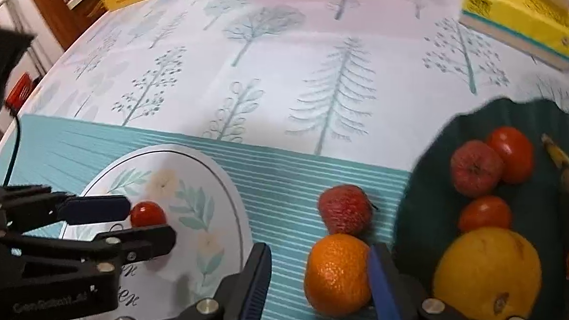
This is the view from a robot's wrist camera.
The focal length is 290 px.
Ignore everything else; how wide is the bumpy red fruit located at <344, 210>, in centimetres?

2.6

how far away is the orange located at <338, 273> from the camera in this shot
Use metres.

0.124

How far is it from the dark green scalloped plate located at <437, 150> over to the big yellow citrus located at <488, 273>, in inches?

3.2

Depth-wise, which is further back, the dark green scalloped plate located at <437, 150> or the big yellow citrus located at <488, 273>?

dark green scalloped plate

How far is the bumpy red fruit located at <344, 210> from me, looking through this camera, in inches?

5.8

